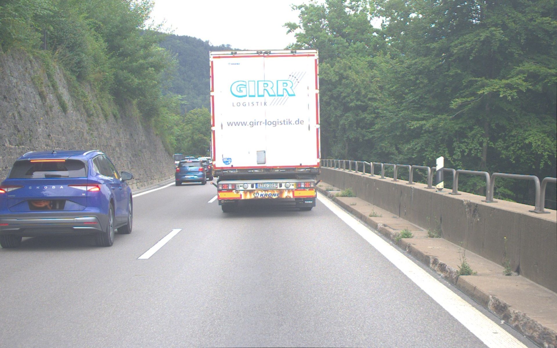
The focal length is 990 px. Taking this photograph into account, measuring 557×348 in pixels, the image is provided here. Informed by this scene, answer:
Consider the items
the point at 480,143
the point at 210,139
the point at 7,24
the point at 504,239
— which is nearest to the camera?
the point at 504,239

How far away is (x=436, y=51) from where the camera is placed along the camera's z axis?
5802 centimetres

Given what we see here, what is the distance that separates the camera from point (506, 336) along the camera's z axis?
8264mm

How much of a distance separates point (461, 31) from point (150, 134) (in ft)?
63.3

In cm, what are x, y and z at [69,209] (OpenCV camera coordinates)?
(-307, 58, 1477)

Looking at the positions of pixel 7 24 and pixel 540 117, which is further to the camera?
pixel 540 117

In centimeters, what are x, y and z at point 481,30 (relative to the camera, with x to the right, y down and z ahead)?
(1123, -760, 5441)

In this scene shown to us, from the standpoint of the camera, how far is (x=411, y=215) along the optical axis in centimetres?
2068

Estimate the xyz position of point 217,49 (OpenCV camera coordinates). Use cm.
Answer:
(-134, -272, 2250)

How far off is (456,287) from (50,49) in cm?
2515

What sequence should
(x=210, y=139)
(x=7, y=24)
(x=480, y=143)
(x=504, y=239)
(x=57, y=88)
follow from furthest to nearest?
(x=480, y=143)
(x=57, y=88)
(x=7, y=24)
(x=210, y=139)
(x=504, y=239)

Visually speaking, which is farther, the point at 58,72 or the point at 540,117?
the point at 540,117

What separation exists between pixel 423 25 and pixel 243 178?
125 feet

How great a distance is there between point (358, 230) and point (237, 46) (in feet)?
18.0

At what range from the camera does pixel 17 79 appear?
2904 centimetres

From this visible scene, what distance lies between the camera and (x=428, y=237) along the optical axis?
52.6 feet

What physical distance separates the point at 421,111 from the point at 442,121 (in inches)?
119

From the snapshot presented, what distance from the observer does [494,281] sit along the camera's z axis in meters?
10.8

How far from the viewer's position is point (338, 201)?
30579mm

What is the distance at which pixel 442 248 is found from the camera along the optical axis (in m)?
14.4

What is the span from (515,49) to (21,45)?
34469 mm

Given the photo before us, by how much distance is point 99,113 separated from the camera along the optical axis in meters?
40.9

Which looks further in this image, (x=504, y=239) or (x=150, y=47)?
(x=150, y=47)
